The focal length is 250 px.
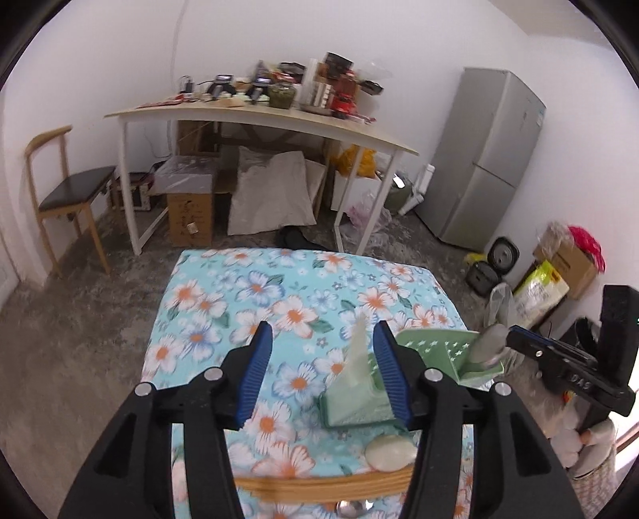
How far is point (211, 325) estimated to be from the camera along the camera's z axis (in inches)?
12.34

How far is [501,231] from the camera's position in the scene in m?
1.815

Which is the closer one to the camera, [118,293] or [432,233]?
[118,293]

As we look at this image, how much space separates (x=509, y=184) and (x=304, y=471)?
229.9cm

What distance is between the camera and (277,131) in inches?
61.10

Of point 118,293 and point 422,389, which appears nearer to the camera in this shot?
point 422,389

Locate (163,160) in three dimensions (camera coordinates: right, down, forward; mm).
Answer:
(-1294, -904, 1594)

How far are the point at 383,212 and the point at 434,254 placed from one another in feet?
1.828

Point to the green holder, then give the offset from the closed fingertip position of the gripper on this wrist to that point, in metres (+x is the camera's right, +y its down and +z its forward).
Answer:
[435, 351], offset (0.134, 0.060, 0.119)

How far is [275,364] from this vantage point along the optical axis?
0.292m

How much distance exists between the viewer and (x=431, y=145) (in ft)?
6.221

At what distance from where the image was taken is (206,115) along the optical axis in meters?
0.642

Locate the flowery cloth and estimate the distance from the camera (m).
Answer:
[280,304], 0.364 m

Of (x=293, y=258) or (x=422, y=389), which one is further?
(x=293, y=258)

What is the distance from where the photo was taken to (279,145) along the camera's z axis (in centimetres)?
154.7

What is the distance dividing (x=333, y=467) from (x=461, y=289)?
1564mm

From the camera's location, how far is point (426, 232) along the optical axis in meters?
1.992

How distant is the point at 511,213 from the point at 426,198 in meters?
0.855

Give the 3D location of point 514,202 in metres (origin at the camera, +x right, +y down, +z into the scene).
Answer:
(1.763, -0.607, 1.653)

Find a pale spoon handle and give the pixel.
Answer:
[358, 351]
